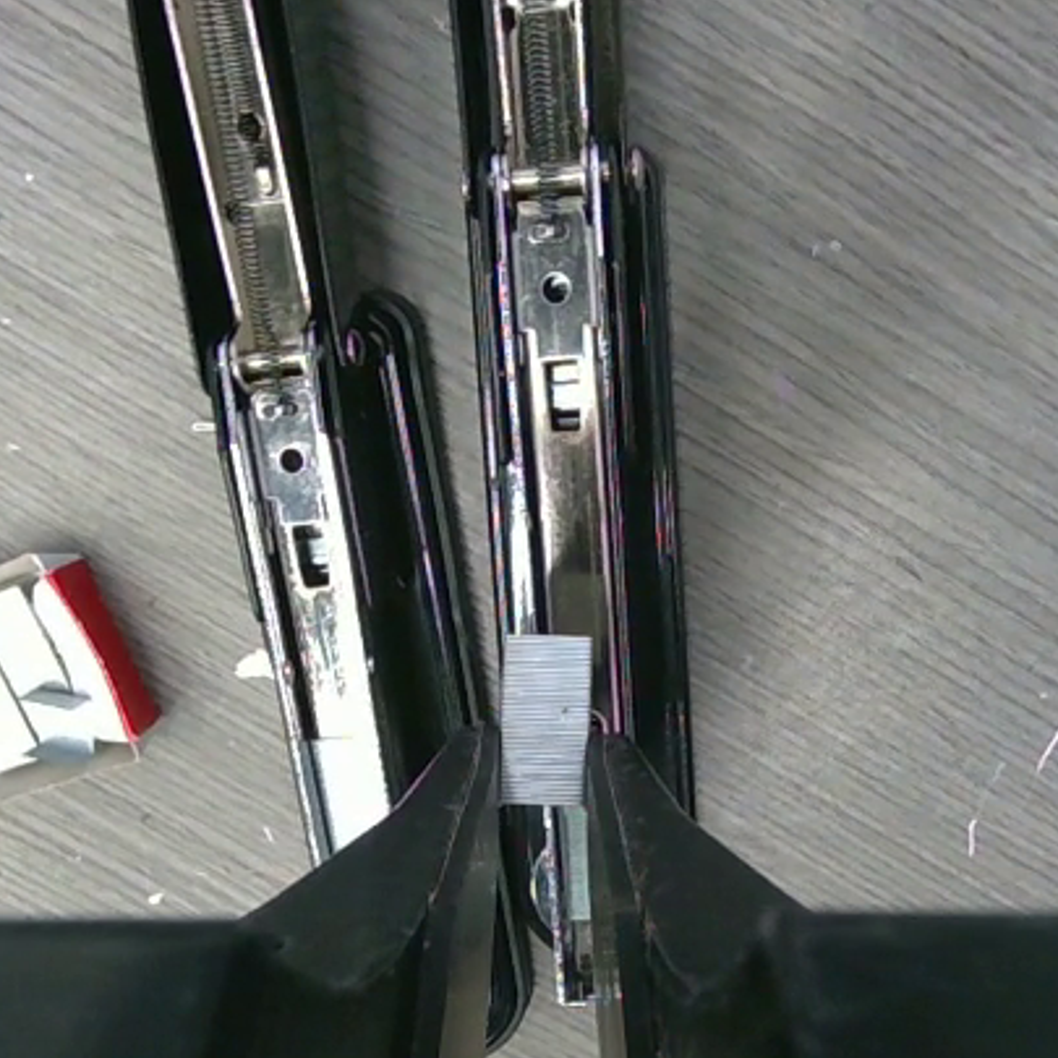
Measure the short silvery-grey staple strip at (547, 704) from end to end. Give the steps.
Physical span: about 2.4 cm
Endpoints: (547, 636), (547, 805)
Apparent span = 805 - 636 = 169 px
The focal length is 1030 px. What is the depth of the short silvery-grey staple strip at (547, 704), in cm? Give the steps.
Depth = focal length * physical span / apparent span = 1030 * 2.4 / 169 = 14.6 cm
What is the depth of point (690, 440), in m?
0.18
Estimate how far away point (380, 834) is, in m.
0.10
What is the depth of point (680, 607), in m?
0.18
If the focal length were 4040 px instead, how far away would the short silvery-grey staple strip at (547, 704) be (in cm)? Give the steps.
Depth = focal length * physical span / apparent span = 4040 * 2.4 / 169 = 57.4 cm
